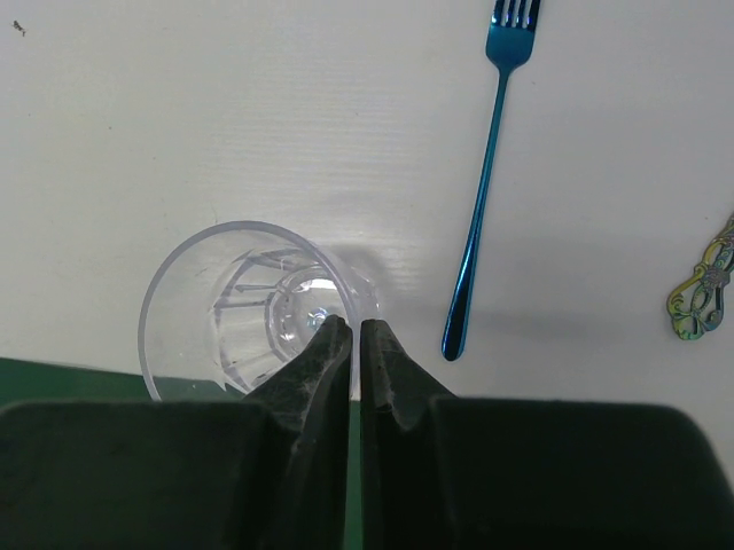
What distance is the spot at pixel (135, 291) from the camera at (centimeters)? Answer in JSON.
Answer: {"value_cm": 26.9}
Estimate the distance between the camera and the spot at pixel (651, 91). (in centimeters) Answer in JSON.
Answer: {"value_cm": 23.1}
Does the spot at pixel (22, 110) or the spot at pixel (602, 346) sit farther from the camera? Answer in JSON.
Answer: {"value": "spot at pixel (22, 110)"}
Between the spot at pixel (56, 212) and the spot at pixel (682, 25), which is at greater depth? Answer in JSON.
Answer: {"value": "spot at pixel (56, 212)"}
